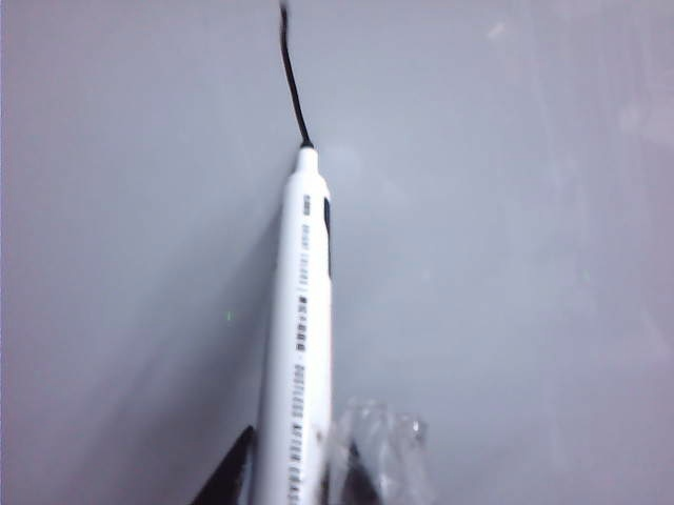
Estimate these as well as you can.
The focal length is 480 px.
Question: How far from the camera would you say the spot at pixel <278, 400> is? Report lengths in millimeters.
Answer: Around 100 millimeters.

